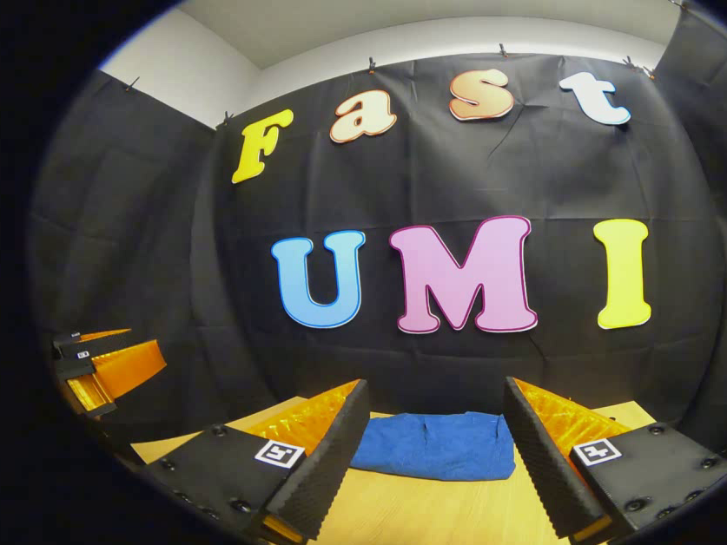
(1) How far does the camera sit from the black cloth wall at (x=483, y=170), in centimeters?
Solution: Around 61.0 centimeters
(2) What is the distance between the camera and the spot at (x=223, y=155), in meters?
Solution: Around 1.084 meters
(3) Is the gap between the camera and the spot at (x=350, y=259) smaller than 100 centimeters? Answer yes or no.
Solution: Yes
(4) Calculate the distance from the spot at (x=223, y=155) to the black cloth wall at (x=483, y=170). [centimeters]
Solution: Around 113.4 centimeters
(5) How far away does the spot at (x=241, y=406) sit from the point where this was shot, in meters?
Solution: Around 0.909 meters
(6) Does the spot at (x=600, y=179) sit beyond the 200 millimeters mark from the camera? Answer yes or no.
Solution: Yes
